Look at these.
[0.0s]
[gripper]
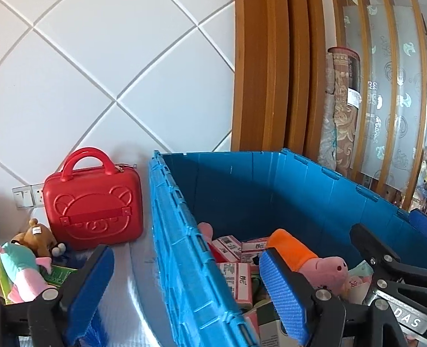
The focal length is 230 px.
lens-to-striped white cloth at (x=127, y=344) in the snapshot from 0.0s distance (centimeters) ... 32.6
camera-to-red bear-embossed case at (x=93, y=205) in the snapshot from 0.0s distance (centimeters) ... 54.6
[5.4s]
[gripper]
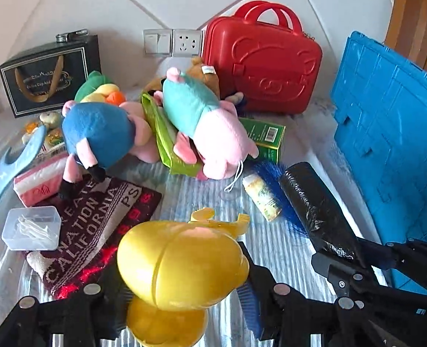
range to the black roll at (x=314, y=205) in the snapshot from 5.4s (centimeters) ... 16.4
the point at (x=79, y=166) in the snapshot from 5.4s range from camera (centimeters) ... 28.3
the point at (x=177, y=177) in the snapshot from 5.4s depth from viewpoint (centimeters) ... 38.1
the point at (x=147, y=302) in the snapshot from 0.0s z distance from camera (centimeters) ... 44.1
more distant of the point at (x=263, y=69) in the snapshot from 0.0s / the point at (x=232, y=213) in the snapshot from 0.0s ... point at (x=263, y=69) in the snapshot from 0.0s
